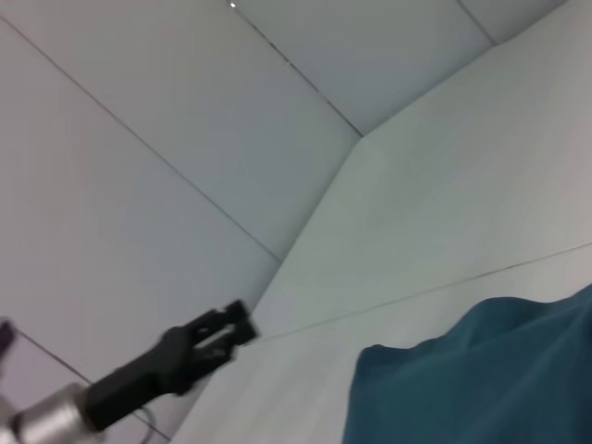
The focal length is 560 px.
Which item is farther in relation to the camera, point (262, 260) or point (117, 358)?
point (262, 260)

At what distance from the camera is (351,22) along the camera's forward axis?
1087 mm

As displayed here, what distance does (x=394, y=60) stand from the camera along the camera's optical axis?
1.105 meters

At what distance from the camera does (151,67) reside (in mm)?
1063

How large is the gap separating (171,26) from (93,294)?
1.760 ft

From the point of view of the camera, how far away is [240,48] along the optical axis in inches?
46.19

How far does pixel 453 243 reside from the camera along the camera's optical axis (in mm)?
621

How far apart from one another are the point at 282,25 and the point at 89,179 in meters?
0.506

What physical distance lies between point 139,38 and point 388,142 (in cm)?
51.1

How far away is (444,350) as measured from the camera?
50.1 cm

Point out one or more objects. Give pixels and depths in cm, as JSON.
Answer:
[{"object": "shirt", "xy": [481, 374], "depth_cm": 44.3}]

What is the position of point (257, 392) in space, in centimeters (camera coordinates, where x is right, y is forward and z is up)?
(-5.9, 76.3, -22.9)

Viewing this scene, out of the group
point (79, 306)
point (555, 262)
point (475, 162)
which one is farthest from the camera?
point (79, 306)

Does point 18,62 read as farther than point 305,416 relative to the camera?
Yes

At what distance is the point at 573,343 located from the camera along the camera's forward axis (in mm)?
393

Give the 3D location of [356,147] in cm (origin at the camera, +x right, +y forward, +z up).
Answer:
(12.4, 126.1, 17.3)

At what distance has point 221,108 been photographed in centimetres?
112.6

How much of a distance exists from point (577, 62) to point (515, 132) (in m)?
0.116
